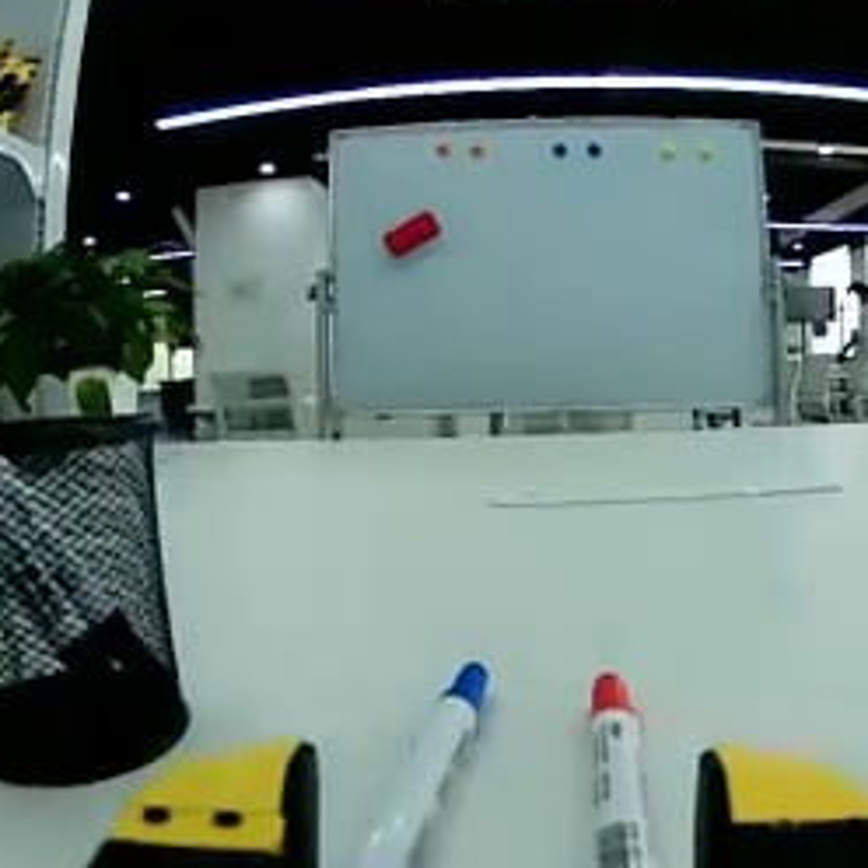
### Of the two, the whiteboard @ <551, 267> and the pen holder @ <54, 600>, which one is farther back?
The whiteboard.

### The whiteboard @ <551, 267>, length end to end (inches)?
34.2 in.

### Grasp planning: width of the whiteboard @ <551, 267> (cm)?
58.3 cm.

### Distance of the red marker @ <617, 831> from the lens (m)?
0.128 m.

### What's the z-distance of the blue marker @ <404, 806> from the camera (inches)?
5.6 in.

